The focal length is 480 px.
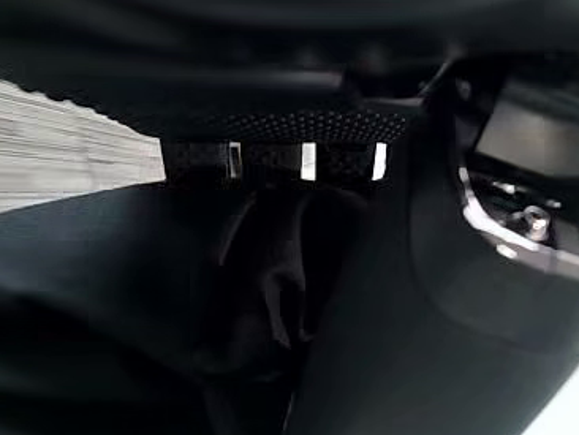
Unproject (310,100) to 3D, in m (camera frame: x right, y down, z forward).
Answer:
(0.003, -0.016, 0.068)

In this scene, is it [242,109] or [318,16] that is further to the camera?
[242,109]

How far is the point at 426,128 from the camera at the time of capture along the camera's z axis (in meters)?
0.062

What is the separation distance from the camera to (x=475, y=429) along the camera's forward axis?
6.6 cm

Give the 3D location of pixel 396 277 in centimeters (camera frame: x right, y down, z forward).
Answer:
(1.4, 0.8, 6.1)

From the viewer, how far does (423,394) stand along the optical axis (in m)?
0.065

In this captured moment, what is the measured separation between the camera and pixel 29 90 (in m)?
0.068

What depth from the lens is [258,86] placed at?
64mm

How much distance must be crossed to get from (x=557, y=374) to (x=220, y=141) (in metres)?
0.066

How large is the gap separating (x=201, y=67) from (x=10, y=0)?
0.78 inches

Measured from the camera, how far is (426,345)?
6.1 cm

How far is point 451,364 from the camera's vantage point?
61 mm

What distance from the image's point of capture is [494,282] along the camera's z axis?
5.4cm

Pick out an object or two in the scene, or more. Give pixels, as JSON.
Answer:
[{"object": "black garment", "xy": [70, 372]}]

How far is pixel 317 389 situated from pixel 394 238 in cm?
3.1
